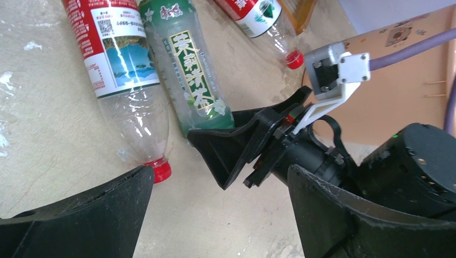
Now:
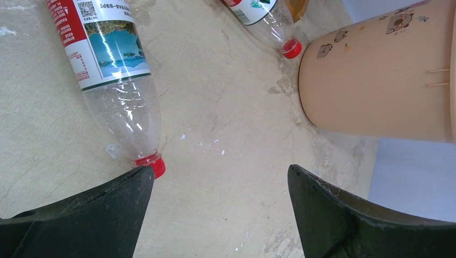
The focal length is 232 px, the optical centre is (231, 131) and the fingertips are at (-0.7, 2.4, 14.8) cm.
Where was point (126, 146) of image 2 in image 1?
[136, 150]
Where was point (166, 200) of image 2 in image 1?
[172, 203]
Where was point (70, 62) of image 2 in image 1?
[88, 72]
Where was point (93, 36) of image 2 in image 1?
[110, 50]
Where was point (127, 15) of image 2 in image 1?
[140, 30]
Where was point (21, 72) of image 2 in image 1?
[45, 81]
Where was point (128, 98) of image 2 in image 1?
[139, 105]
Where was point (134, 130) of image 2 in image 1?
[143, 135]
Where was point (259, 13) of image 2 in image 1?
[263, 27]
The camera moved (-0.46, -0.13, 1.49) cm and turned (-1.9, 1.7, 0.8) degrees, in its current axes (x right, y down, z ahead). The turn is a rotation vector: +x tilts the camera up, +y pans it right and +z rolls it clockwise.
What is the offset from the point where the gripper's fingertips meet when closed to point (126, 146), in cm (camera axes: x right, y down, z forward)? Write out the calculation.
Match in image 1: (136, 150)
Lens distortion: small
Without the rotation = (136, 150) rotated by (1.9, -1.7, -0.8) degrees = (128, 144)
Parallax in x = 128 - 126 = 2 px, too small to triangulate
Depth ≈ 22.7 cm
Right of the camera = (x - centre x) × depth / focal length = (126 - 231) × 22.7 / 232 = -10.3 cm
Down from the camera = (y - centre y) × depth / focal length = (146 - 131) × 22.7 / 232 = 1.5 cm
Offset = (right, down, depth) - fingertips = (-10.3, 1.5, 22.7) - (-0.7, 2.4, 14.8) = (-9.6, -0.9, 7.9) cm
Between the fingers? no
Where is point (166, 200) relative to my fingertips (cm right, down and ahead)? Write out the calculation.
Match in image 1: (172, 203)
Lens distortion: small
Without the rotation = (172, 203) rotated by (1.9, -1.7, -0.8) degrees = (166, 196)
Parallax in y = 196 - 200 = -4 px, too small to triangulate
Depth ≈ 29.3 cm
Right of the camera = (x - centre x) × depth / focal length = (166 - 231) × 29.3 / 232 = -8.2 cm
Down from the camera = (y - centre y) × depth / focal length = (200 - 131) × 29.3 / 232 = 8.7 cm
Offset = (right, down, depth) - fingertips = (-8.2, 8.7, 29.3) - (-0.7, 2.4, 14.8) = (-7.5, 6.3, 14.5) cm
Between the fingers? no
